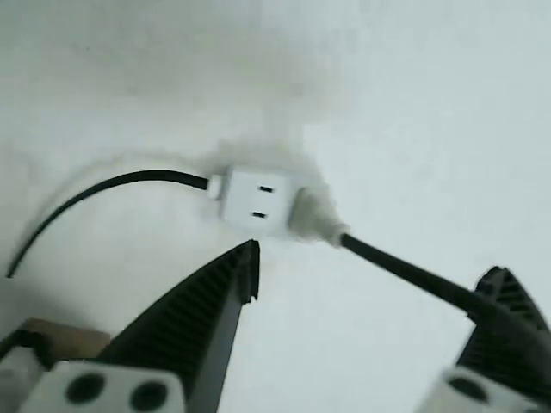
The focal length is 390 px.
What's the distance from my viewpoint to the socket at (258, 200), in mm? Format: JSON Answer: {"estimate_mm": 179}
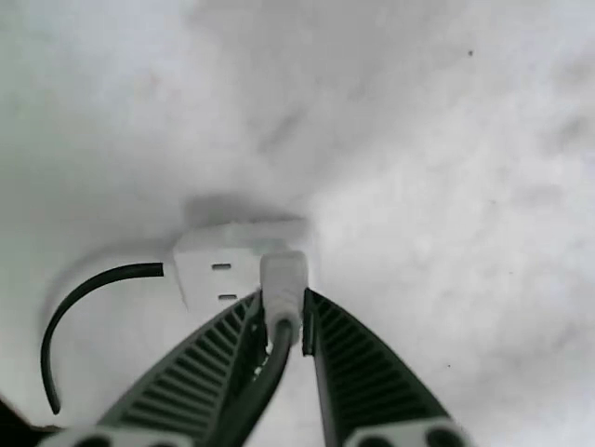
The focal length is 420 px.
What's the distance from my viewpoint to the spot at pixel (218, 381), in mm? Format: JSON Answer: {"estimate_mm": 92}
